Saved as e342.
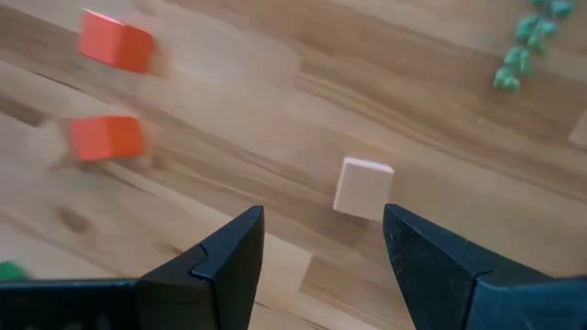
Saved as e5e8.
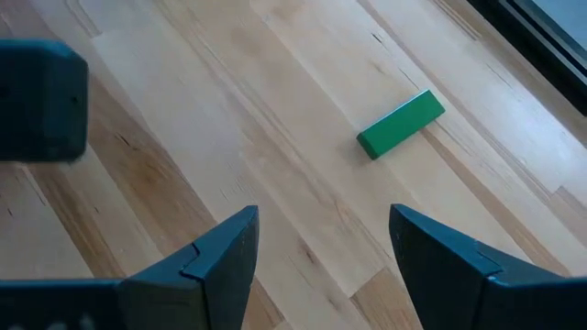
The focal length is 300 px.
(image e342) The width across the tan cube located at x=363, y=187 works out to 31 millimeters.
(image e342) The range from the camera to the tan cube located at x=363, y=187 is 176 millimeters.
